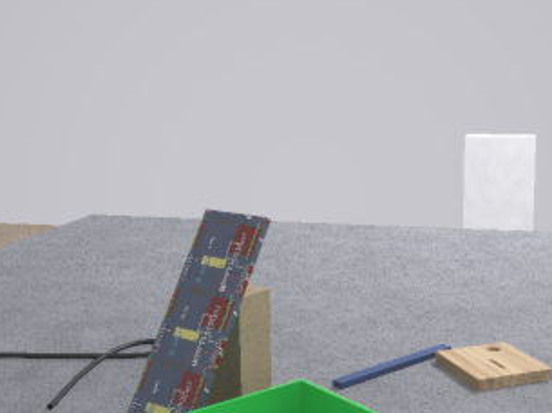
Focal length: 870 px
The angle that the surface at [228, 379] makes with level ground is 90 degrees.
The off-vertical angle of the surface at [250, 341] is 0 degrees.
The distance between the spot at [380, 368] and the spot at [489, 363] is 11.8 cm.
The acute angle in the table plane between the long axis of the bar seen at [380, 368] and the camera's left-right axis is 38 degrees.
